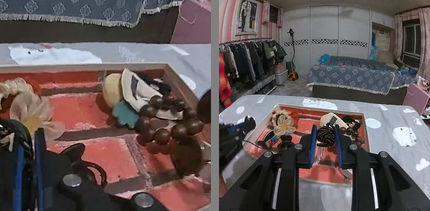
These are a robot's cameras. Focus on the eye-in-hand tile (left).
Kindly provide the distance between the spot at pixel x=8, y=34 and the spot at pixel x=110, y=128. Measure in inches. 47.8 in.
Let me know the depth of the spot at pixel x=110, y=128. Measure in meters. 0.292 m.
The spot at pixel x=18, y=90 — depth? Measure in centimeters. 21.6 cm.
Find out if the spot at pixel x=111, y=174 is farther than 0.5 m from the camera Nope.
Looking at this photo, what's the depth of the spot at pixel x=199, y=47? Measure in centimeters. 56.5 cm.
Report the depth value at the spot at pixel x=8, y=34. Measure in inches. 49.6 in.
